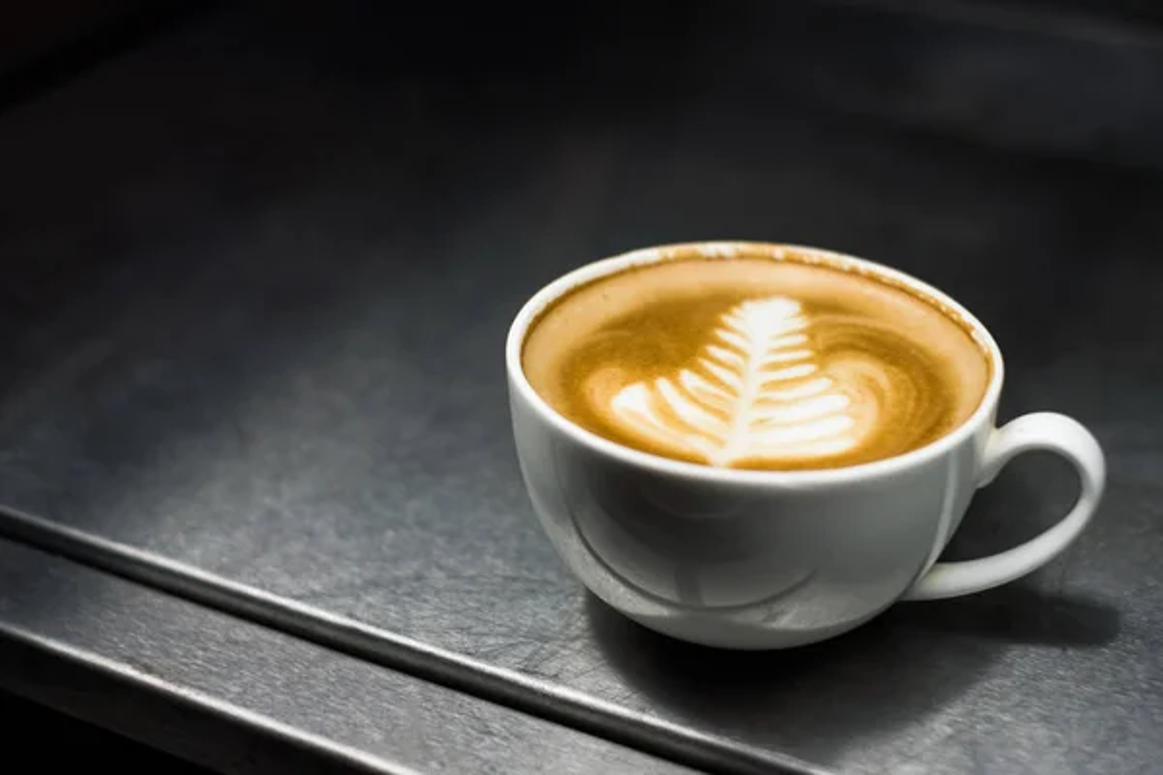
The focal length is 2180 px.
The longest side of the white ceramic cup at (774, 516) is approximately 105 mm.
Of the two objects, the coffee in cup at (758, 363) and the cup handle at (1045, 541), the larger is the coffee in cup.
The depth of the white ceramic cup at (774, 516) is 398 mm.
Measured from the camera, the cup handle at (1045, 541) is 432 mm away.
